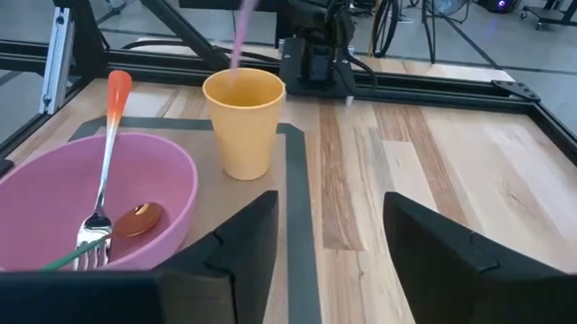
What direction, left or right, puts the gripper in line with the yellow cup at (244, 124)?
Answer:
left
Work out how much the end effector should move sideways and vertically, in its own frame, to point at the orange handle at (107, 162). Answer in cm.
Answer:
18.3 to the left, then 5.6 down
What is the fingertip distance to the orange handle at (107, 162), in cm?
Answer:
25.4
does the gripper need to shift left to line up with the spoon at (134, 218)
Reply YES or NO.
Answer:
YES
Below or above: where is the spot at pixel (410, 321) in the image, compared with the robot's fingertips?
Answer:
below
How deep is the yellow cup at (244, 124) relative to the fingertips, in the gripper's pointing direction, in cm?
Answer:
19.6
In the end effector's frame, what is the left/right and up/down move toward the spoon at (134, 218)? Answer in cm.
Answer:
16.5 to the left, then 10.8 down
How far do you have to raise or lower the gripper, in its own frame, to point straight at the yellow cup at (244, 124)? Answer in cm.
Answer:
2.9 down
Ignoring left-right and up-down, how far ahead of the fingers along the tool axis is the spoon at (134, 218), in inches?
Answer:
6.2
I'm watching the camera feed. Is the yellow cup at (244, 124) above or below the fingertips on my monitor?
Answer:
above
